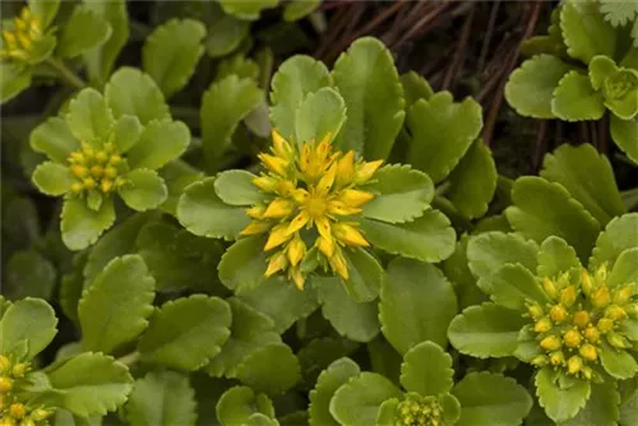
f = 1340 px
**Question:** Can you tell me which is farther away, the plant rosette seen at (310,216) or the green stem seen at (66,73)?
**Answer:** I think the green stem.

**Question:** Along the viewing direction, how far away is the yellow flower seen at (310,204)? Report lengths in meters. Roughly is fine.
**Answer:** Roughly 0.29 m from the viewpoint.

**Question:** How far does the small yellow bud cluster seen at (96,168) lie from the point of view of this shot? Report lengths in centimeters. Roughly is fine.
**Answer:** Around 32 cm.

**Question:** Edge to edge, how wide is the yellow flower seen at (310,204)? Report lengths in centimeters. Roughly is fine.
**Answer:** 3 cm, roughly.

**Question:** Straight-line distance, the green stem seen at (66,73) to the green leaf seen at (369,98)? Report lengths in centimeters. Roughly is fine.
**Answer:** They're about 9 cm apart.

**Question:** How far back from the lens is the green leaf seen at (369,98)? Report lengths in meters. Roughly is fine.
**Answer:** Around 0.32 m.

